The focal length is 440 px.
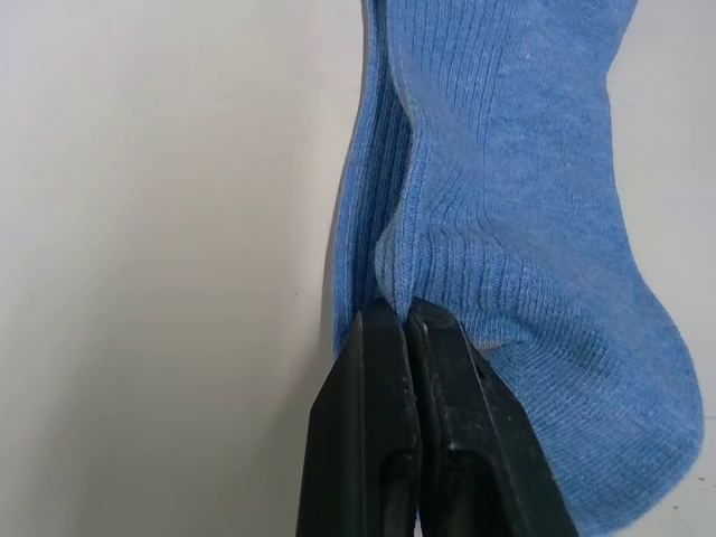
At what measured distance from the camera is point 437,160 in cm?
10.8

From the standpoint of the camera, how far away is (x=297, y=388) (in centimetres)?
10.3

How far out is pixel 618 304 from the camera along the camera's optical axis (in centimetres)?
11.0

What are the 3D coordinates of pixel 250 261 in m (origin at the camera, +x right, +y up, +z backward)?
(-0.026, 0.001, -0.112)

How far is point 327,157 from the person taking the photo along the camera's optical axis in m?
0.127

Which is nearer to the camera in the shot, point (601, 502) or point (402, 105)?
point (601, 502)

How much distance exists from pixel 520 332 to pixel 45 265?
0.372ft

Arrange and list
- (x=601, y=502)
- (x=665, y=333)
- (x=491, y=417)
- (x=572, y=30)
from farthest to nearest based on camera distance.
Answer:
(x=572, y=30), (x=665, y=333), (x=601, y=502), (x=491, y=417)

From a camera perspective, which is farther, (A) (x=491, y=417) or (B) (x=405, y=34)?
(B) (x=405, y=34)

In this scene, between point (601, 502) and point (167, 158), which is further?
point (167, 158)

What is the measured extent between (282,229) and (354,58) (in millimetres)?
66

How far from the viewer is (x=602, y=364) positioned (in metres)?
0.094

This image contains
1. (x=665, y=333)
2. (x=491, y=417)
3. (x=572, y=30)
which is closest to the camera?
(x=491, y=417)

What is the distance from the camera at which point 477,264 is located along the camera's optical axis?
98 mm

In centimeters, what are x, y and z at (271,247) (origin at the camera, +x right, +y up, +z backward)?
(-2.1, 0.5, -11.4)

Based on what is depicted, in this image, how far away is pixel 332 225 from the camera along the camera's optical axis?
11.9 cm

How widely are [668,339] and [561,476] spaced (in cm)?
5.0

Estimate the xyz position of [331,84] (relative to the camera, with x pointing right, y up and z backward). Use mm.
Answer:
(-7, 56, -137)

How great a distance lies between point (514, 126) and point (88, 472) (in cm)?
13.9

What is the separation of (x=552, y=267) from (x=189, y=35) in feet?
0.409

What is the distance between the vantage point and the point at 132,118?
0.123m

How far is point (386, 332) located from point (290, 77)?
95 millimetres

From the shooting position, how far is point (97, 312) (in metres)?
0.103
